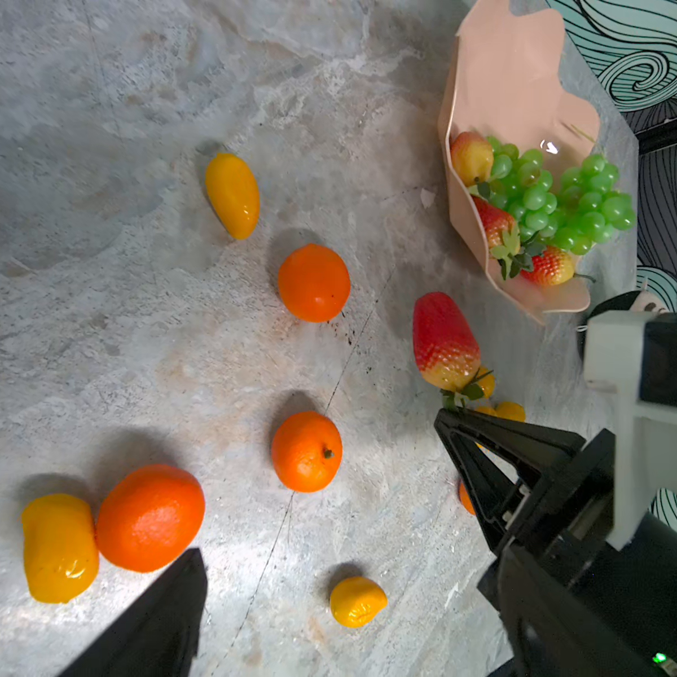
Which direction should a lid resting on the red strawberry at pixel 446,346 be shifted in the image to cover the tangerine at pixel 314,278 instead, left or right?
A: right
B: left
B
To tow the red strawberry at pixel 446,346 further from the centre of the photo, which side of it should the rope be tied to, left or right?
A: left
B: right
B
